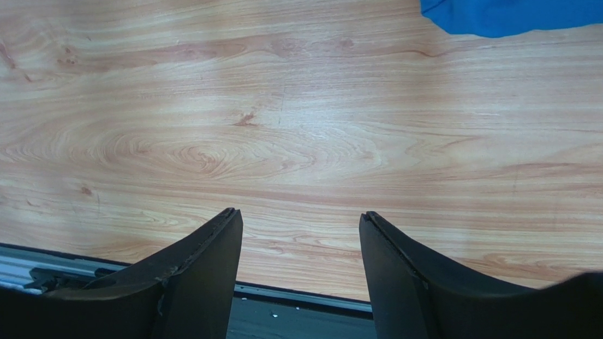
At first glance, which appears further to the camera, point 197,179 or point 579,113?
point 197,179

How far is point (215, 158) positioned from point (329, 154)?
0.117 meters

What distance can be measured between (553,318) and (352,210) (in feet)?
0.936

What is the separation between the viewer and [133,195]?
413 mm

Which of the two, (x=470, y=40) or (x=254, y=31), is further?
(x=254, y=31)

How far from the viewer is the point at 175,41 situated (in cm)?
30.0

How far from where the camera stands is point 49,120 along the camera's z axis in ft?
1.309

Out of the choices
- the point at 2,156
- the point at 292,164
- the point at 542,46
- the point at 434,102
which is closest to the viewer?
the point at 542,46

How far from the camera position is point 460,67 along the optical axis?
239 mm

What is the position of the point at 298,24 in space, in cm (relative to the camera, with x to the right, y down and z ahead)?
(-0.2, -10.7, 26.1)

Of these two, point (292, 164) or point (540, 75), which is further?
point (292, 164)

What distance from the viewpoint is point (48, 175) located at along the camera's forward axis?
0.449m

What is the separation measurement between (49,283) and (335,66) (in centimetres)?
58.8

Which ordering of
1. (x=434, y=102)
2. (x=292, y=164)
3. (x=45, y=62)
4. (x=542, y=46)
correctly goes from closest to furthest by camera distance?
1. (x=542, y=46)
2. (x=434, y=102)
3. (x=292, y=164)
4. (x=45, y=62)

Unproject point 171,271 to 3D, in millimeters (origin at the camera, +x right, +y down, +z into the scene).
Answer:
(-31, 24, 83)

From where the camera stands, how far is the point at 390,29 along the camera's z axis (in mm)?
242

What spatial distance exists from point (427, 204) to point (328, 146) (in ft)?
0.315

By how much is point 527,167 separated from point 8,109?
1.776 ft

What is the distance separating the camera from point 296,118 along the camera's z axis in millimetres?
297

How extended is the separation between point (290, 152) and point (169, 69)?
0.431 feet

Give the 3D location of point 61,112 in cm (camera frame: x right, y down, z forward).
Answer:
(-26.5, -6.3, 38.6)

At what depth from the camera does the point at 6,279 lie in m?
0.631

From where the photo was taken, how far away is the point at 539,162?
251mm
